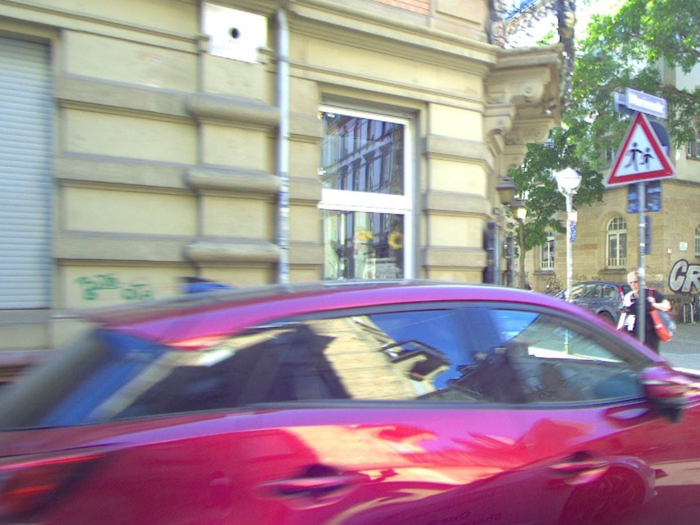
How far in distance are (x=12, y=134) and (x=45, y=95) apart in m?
0.44

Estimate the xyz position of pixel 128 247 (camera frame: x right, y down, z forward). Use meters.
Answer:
(-1.98, -0.13, 5.34)

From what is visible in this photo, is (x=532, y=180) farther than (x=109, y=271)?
Yes

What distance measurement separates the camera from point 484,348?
3.47m

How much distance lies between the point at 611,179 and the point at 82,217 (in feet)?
17.3

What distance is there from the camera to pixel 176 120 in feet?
18.2

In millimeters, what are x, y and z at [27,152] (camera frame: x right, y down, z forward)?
(-2828, -932, 5361)

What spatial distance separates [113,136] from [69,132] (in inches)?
13.0

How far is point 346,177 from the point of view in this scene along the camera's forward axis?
10192mm

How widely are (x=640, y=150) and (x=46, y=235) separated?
18.9ft

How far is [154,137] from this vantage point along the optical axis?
5471 mm

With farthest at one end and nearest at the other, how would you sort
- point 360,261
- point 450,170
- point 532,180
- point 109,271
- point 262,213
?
point 532,180
point 360,261
point 450,170
point 262,213
point 109,271

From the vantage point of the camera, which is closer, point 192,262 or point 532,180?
point 192,262

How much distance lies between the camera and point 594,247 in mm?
22313

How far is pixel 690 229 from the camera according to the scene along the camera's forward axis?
797 inches

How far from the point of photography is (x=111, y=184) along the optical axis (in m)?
5.33

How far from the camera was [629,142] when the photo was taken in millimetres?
5611

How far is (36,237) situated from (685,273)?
21452 mm

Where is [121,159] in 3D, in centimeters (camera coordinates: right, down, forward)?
(-202, -88, 529)

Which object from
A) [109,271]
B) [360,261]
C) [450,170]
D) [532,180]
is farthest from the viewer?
[532,180]

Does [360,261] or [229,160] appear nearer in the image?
[229,160]

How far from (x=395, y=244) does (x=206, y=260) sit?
2753 mm

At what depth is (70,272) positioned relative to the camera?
5211 mm
